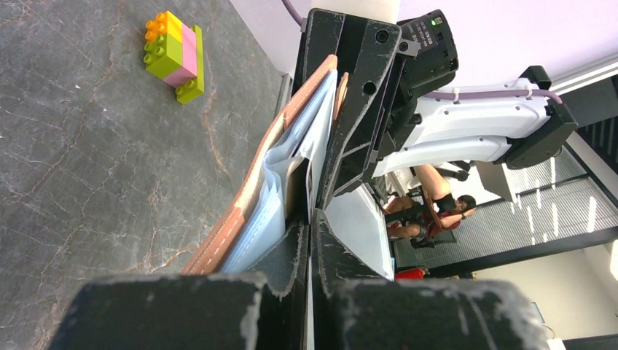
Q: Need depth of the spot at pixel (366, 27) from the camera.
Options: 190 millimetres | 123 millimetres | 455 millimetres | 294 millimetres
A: 190 millimetres
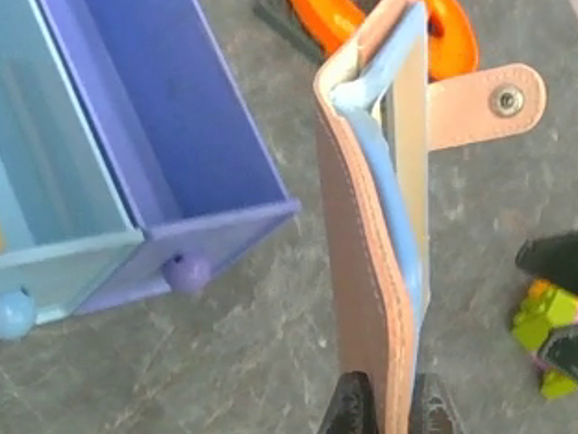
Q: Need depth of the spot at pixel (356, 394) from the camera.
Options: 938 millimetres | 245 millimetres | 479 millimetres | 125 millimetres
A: 125 millimetres
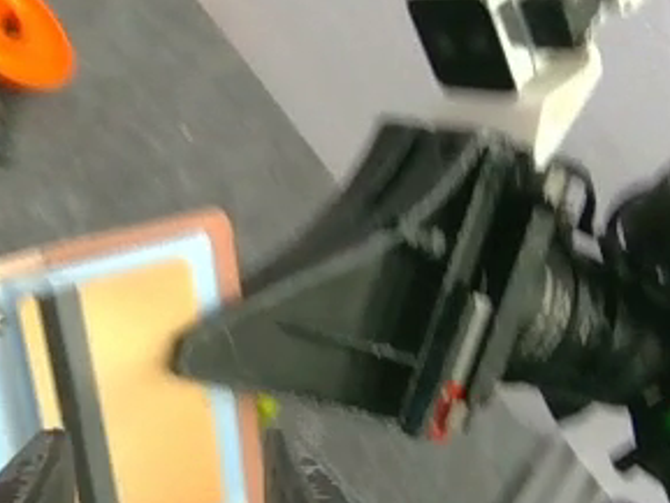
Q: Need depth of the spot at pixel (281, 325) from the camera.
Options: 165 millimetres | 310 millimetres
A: 310 millimetres
